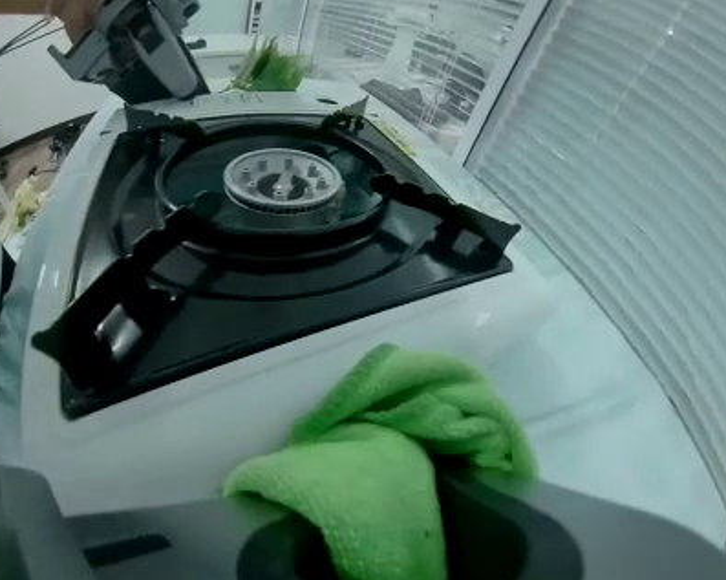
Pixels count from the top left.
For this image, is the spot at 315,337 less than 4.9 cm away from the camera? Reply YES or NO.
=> NO
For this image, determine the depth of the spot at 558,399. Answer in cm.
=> 18.5 cm
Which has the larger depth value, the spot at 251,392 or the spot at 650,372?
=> the spot at 650,372
